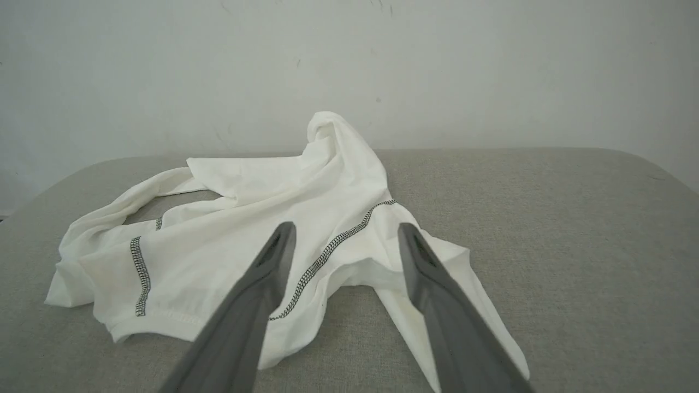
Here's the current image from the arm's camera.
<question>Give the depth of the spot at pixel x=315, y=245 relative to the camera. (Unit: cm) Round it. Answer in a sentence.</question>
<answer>The distance from the camera to the spot at pixel x=315, y=245 comes out to 26 cm.</answer>
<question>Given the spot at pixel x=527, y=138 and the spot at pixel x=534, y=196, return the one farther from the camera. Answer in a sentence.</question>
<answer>Ranking the spot at pixel x=527, y=138 and the spot at pixel x=534, y=196 by depth, the farther comes out as the spot at pixel x=527, y=138.</answer>
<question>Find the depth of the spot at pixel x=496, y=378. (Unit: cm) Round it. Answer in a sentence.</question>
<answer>The spot at pixel x=496, y=378 is at a depth of 6 cm.</answer>
